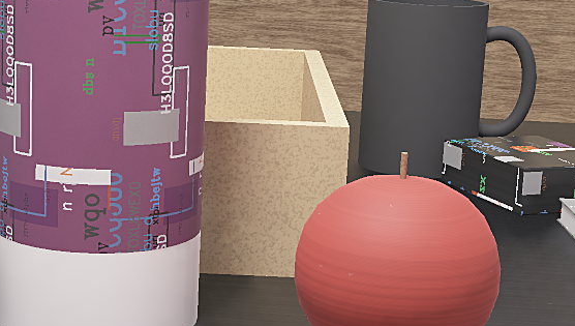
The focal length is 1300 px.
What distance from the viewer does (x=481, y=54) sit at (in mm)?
877

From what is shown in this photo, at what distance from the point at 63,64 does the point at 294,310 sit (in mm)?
161

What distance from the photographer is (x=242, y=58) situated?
0.901 meters

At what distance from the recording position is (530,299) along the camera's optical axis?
61.8 centimetres

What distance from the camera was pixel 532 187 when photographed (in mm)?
781

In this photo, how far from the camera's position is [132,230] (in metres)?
0.515

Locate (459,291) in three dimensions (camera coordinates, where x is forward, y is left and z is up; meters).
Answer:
(0.486, -0.064, -0.048)

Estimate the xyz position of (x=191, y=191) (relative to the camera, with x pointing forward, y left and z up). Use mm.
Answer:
(535, 39, -12)

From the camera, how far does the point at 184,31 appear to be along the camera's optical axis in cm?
51.3

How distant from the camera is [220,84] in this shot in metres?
0.905

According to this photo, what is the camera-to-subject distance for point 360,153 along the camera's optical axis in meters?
0.903

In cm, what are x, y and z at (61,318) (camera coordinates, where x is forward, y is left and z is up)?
(51.8, 9.0, -6.2)

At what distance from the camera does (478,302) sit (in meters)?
0.494
